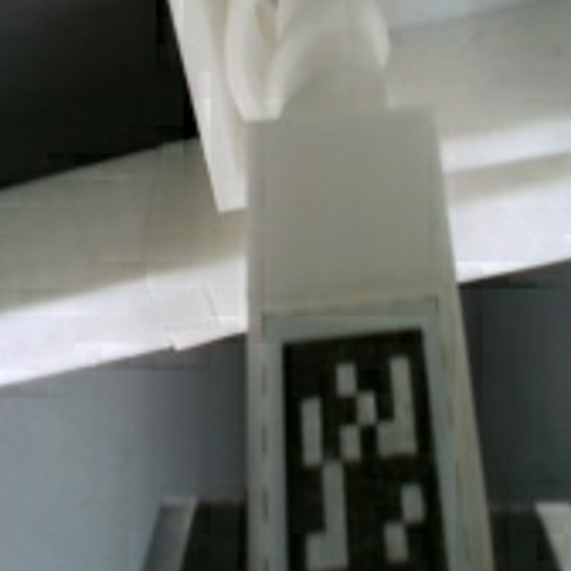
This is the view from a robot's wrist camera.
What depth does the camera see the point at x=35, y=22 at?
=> Estimated at 15.6 cm.
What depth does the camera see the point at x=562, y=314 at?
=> Estimated at 21.5 cm.
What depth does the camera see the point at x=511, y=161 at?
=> Estimated at 13.8 cm.
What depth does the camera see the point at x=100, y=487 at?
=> Estimated at 28.3 cm.
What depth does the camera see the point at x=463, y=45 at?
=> Estimated at 14.8 cm.
